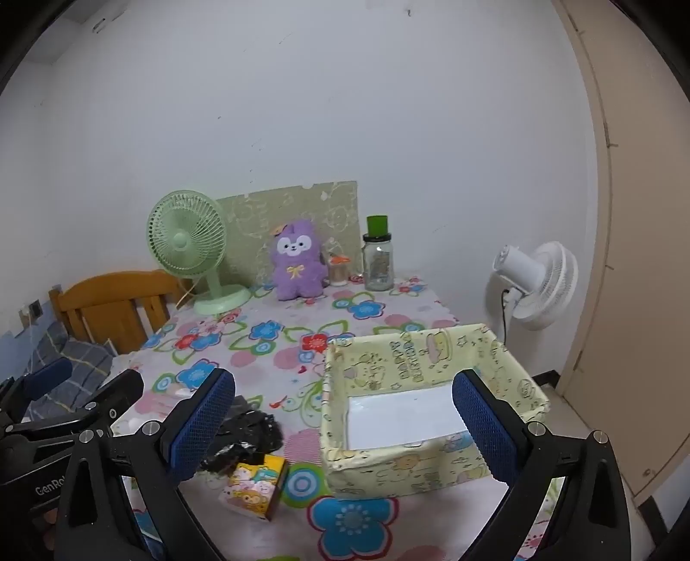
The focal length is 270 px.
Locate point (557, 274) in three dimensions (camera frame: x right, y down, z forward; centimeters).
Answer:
(59.5, -6.0, 55.7)

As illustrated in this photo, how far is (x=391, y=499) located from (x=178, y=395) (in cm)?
32.4

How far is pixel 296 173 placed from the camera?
692mm

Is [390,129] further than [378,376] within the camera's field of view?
Yes

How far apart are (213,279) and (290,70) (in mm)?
656

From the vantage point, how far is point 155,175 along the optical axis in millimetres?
643

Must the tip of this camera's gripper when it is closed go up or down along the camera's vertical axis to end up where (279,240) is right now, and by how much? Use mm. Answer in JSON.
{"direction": "up", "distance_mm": 187}

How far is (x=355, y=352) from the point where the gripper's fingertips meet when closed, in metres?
0.18

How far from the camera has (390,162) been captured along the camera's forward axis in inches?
27.11

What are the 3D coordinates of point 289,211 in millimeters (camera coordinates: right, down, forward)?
(-155, -244, 732)

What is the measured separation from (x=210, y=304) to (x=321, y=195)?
0.43 m

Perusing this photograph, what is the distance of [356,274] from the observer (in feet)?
2.66

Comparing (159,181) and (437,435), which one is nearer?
(437,435)

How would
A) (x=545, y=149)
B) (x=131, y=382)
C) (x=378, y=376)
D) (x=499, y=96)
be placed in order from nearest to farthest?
(x=131, y=382)
(x=378, y=376)
(x=499, y=96)
(x=545, y=149)

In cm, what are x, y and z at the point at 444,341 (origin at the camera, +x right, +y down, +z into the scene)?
(12.2, 5.4, 30.0)

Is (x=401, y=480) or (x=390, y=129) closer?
(x=401, y=480)

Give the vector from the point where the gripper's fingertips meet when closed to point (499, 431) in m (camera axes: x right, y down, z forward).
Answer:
(0.048, 0.006, -0.064)

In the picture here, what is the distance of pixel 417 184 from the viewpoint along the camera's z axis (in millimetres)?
716

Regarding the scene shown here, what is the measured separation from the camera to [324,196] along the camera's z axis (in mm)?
722

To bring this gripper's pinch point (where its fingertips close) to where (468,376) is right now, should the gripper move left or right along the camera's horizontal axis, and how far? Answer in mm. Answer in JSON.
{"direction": "right", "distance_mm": 49}

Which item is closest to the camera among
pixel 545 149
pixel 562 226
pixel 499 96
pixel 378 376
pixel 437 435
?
pixel 437 435

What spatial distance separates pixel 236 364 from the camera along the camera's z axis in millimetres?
432

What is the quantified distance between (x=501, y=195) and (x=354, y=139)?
51.2cm

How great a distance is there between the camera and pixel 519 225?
765 mm

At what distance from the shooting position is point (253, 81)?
0.56 m

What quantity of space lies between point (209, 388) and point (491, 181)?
916mm

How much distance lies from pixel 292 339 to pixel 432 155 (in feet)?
2.12
